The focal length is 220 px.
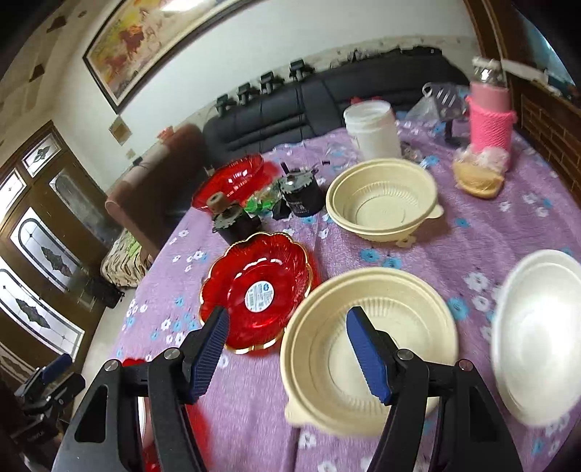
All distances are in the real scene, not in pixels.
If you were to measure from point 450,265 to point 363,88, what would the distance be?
1220 millimetres

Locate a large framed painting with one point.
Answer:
(145, 47)

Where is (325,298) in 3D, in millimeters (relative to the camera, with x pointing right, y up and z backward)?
(36, -44, -200)

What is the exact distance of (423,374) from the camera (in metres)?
0.060

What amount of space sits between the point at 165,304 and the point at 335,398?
0.337 metres

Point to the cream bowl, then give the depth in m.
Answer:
(326,357), 0.200 m

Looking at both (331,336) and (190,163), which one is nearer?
(331,336)

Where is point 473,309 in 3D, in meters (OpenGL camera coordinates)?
(0.184, -0.058, -0.156)

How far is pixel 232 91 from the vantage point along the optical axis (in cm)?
131.2

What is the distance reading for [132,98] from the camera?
53.16 inches

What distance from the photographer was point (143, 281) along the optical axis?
43.6 cm

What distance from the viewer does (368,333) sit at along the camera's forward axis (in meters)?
0.090

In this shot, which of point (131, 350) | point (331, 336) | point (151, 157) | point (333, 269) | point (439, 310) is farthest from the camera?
point (151, 157)

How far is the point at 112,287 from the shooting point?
215.6 cm

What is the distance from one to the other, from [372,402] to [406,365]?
0.131 metres

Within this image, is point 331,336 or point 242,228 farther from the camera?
point 242,228

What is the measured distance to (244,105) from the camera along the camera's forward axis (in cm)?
125.3

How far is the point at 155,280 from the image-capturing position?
0.418 meters

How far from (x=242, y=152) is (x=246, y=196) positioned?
3.667ft
